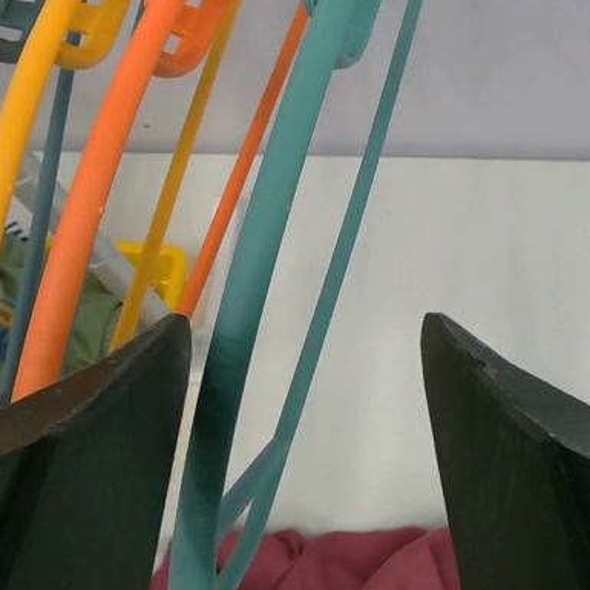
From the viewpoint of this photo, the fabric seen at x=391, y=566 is 46.9cm away.
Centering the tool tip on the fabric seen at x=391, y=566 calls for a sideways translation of 6.1cm right.
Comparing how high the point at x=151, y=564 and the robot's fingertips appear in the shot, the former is lower.
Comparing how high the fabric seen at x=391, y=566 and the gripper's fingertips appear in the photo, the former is lower.
